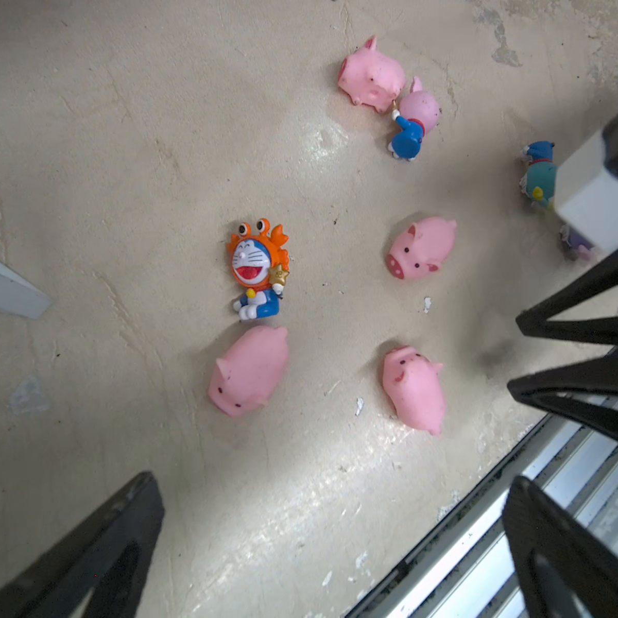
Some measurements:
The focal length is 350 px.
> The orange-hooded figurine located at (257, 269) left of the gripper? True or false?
True.
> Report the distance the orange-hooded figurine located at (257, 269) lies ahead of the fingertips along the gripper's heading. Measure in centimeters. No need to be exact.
11 centimeters.
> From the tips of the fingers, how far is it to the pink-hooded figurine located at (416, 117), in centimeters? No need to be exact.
23 centimeters.
